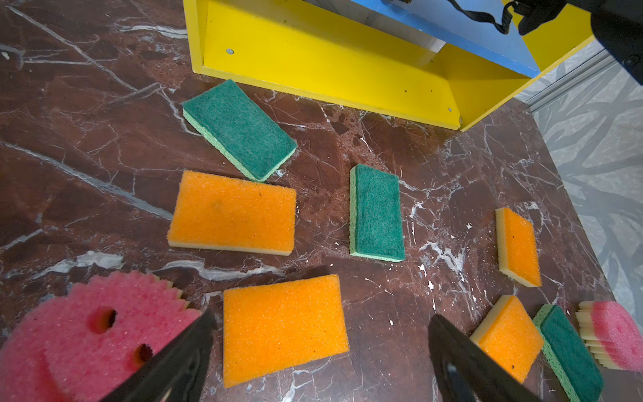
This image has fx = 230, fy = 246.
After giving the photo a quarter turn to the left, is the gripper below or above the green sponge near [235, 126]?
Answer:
above
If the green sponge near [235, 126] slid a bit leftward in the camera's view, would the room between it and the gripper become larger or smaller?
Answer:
larger
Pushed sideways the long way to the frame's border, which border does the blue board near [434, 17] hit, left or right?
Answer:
left
